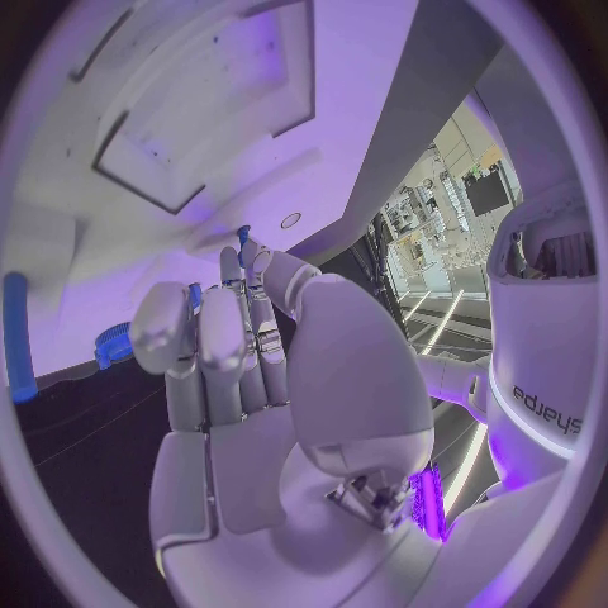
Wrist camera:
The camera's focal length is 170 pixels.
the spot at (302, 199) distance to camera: 14.3cm
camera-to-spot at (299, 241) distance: 25.2cm
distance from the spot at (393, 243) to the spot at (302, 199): 333.8cm
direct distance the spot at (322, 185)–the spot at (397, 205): 383.6cm
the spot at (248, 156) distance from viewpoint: 7.1cm
